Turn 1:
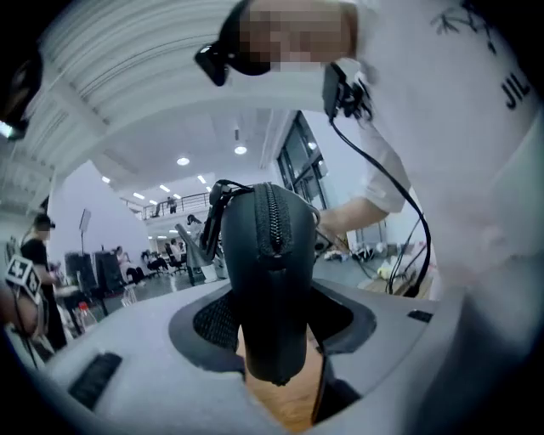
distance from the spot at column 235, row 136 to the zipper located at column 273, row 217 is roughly 548 cm
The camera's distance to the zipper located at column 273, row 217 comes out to 8 cm.
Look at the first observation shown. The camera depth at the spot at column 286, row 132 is 429 cm.
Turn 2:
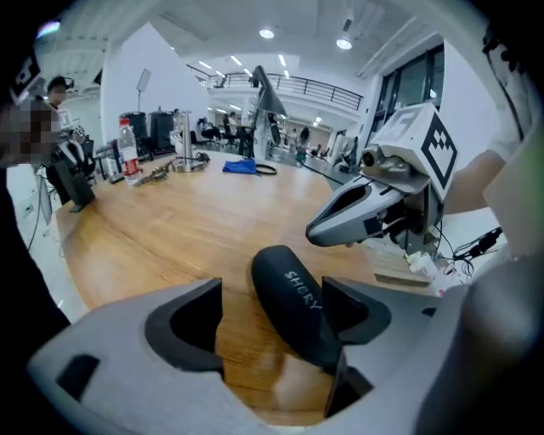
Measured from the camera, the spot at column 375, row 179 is 12 cm away.
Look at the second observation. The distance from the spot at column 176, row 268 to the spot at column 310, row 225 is 20 cm.
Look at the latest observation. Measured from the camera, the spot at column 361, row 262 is 23 cm away.
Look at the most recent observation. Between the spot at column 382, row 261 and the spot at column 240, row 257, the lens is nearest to the spot at column 240, row 257.
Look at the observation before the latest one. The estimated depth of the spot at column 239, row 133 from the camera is 432 cm.
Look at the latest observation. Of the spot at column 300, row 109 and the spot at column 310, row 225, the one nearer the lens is the spot at column 310, row 225.
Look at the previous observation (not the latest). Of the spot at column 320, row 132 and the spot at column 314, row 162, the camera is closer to the spot at column 320, row 132.
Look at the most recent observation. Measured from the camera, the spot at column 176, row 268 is 16 cm away.
